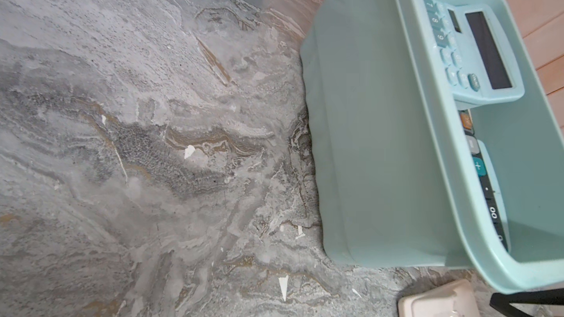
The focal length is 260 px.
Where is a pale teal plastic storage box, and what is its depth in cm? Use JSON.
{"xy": [402, 199], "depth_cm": 16.3}
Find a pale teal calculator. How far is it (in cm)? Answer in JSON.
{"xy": [483, 74], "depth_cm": 25.7}
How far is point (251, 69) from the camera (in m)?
0.271
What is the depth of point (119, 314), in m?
0.161
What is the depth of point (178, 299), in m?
0.179
